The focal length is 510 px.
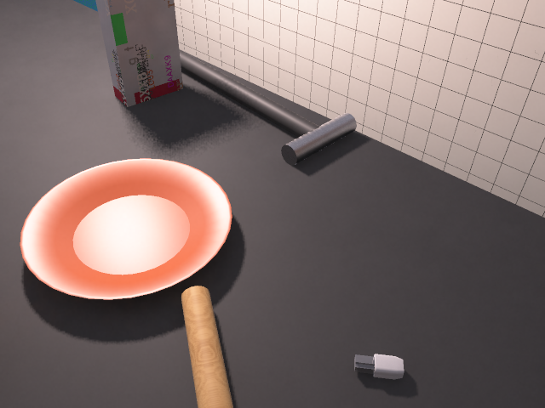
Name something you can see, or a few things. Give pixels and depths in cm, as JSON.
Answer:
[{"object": "plate", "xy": [126, 229], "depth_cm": 52.4}, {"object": "plug", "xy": [380, 365], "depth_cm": 40.2}]

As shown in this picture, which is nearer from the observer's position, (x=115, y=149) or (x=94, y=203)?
(x=94, y=203)

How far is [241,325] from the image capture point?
0.442 meters

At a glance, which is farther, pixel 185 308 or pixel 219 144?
pixel 219 144

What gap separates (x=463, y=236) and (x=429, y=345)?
147 millimetres

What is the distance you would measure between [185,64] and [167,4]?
0.117 metres

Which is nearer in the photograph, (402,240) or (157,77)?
(402,240)

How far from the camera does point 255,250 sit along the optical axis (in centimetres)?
51.1

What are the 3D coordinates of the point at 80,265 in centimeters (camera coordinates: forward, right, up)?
(48.3, -18.1, -5.8)

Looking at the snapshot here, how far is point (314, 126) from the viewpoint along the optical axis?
0.639 m

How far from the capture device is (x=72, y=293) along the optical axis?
0.437 meters

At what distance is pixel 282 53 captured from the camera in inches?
42.92

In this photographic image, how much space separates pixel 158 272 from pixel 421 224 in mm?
276

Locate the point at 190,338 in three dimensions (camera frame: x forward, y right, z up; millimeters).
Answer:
(408, -65, -107)

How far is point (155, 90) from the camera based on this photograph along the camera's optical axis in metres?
0.727

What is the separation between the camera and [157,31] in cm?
68.1

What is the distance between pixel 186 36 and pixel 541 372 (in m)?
1.119

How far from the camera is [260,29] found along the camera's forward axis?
1.100 metres
